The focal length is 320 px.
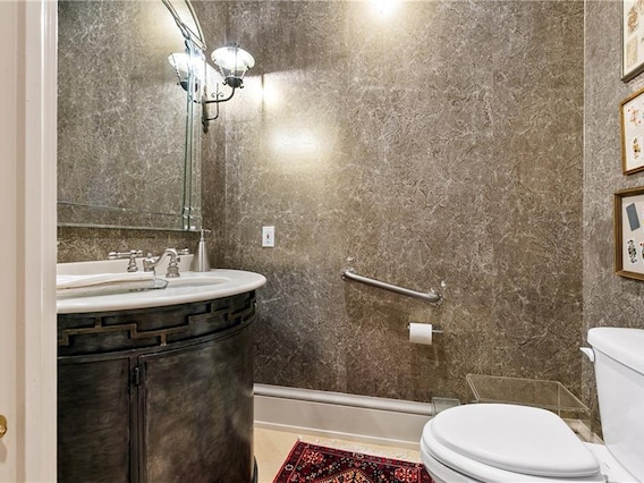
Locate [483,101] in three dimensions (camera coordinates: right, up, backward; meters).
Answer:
(0.83, 0.72, -1.64)

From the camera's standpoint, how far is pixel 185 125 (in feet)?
5.51

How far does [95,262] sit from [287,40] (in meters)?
1.56

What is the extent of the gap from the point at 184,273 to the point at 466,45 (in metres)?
1.86

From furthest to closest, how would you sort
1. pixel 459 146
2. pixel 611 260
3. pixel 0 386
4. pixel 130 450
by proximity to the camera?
pixel 459 146 → pixel 611 260 → pixel 130 450 → pixel 0 386

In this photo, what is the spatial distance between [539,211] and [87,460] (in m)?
1.99

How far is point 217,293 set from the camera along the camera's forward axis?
3.40ft

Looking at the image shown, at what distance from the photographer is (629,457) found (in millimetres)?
922

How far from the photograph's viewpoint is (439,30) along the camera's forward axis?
1.69m

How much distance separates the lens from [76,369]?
812mm

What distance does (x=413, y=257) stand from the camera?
67.9 inches

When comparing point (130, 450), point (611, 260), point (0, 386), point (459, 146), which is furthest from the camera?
point (459, 146)

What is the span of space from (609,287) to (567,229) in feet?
1.08

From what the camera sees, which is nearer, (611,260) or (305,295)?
(611,260)

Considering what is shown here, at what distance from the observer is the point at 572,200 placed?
5.17 feet

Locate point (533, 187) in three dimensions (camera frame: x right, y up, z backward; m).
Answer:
(1.07, 0.27, -1.61)

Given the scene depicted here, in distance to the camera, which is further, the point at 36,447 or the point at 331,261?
the point at 331,261

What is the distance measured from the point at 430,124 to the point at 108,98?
4.88 feet

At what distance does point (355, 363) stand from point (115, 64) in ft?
5.93

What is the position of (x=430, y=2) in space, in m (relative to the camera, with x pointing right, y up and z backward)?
(0.58, 1.27, -1.71)

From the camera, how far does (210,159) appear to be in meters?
1.85

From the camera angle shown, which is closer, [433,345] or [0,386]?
[0,386]

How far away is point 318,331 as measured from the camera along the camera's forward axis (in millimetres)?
1848
